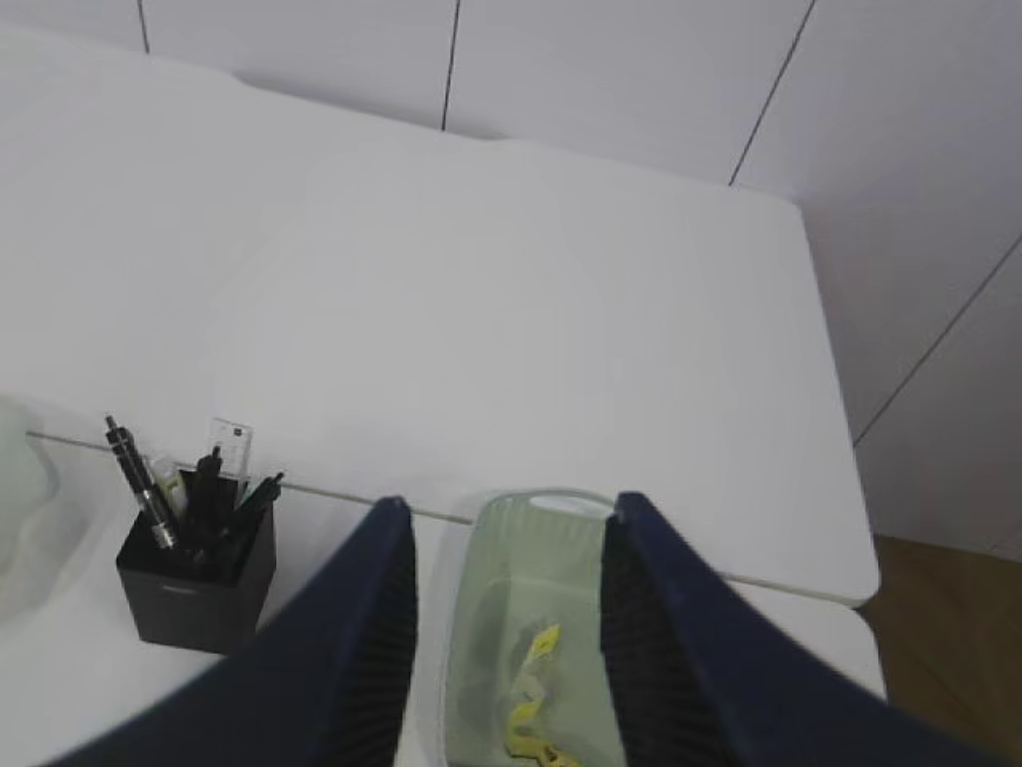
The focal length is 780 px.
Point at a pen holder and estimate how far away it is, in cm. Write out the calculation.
Position in the image: (182, 606)
Opposite edges: (125, 589), (270, 577)
Apparent size = √((270 − 125)² + (589 − 577)²) = 145 px
Physical size ≈ 9.7 cm
Depth = focal length × physical size / apparent size = 780 × 9.7 / 145 = 52.2 cm
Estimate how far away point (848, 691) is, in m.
0.070
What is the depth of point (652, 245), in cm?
93.8
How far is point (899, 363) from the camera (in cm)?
123.9
